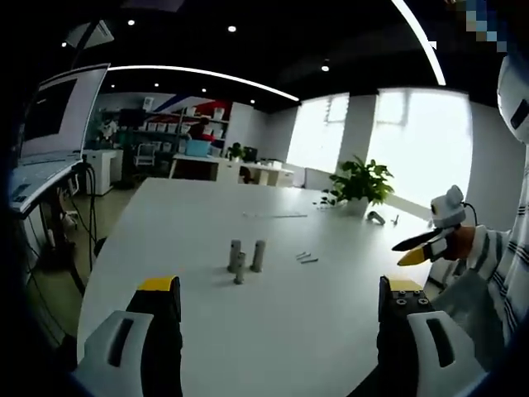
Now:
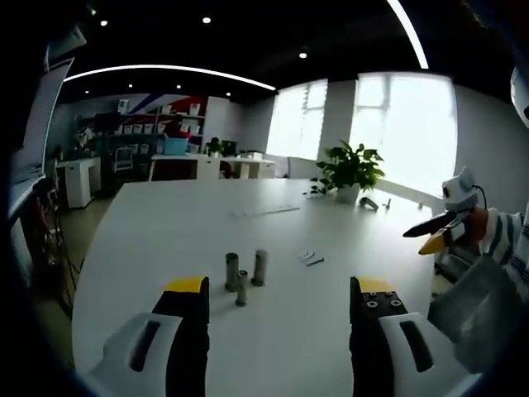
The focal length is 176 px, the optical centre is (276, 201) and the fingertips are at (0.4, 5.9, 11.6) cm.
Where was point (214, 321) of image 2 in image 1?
[212, 295]
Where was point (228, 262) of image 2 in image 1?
[232, 246]
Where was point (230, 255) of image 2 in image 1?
[234, 240]
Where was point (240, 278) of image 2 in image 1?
[239, 258]
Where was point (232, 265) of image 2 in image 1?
[235, 248]
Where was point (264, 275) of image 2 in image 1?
[261, 262]
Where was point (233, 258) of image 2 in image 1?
[236, 243]
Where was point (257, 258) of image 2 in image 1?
[256, 247]
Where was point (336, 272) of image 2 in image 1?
[329, 272]
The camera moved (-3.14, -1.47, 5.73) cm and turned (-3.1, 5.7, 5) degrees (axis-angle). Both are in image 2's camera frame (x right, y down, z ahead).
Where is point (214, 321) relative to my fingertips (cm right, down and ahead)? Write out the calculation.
In image 1: (212, 295)
Lens distortion: too large to triangulate
Depth ~ 18.5 cm
Right of the camera ~ -8.4 cm
Down from the camera ~ 16.1 cm
From the fingertips = (right, down, depth) - fingertips = (-8.4, 16.1, 18.5) - (0.4, 5.9, 11.6) = (-8.8, 10.2, 6.9) cm
Between the fingers? no
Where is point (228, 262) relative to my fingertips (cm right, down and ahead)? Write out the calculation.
In image 1: (232, 246)
Lens distortion: too large to triangulate
Depth ~ 23.6 cm
Right of the camera ~ -6.9 cm
Down from the camera ~ 8.8 cm
From the fingertips = (right, down, depth) - fingertips = (-6.9, 8.8, 23.6) - (0.4, 5.9, 11.6) = (-7.3, 2.9, 12.0) cm
Between the fingers? no
